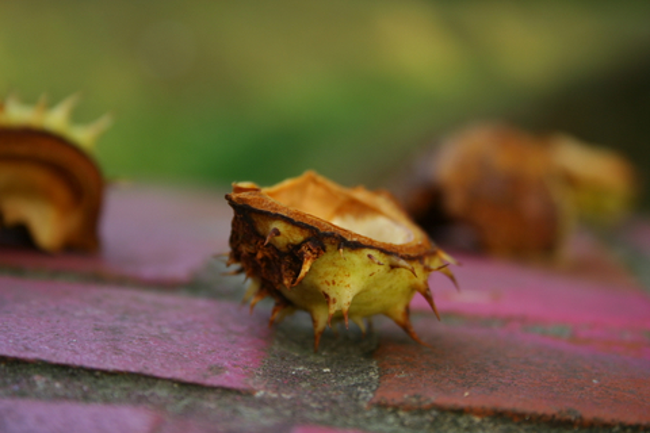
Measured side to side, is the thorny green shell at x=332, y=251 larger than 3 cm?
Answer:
yes
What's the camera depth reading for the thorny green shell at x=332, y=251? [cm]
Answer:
19.8
